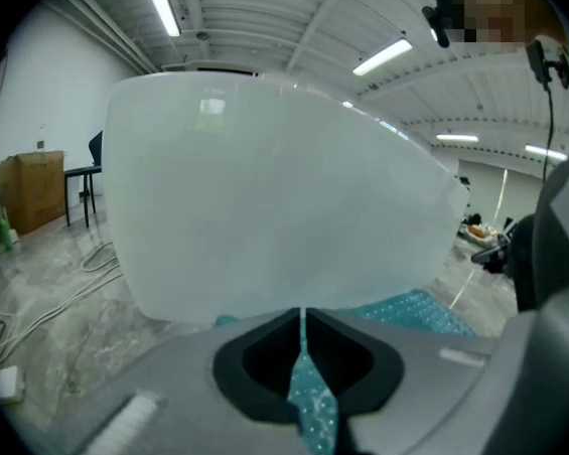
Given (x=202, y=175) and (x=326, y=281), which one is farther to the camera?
(x=326, y=281)

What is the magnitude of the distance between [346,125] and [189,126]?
1.155 ft

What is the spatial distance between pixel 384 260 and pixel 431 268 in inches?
20.87

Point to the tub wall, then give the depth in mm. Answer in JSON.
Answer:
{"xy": [269, 190], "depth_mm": 344}

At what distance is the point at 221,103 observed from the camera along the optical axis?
252mm

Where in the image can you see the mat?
[312,407]

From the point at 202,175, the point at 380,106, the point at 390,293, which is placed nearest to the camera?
the point at 202,175

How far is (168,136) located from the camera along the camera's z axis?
0.254 meters

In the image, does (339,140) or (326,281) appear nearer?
(339,140)

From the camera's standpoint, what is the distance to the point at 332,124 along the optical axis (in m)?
0.310

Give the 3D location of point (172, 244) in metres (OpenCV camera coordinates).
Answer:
(-0.278, 0.038, 0.333)

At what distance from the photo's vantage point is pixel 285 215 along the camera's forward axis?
374 mm

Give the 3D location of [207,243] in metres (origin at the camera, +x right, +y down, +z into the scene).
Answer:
(-0.188, 0.037, 0.353)

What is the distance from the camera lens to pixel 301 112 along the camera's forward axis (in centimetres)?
28.9

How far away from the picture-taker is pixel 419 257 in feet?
1.914

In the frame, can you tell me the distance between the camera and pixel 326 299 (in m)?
0.504

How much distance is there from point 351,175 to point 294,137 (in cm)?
18.0

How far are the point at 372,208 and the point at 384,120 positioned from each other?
5.707 metres

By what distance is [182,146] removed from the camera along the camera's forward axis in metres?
0.269
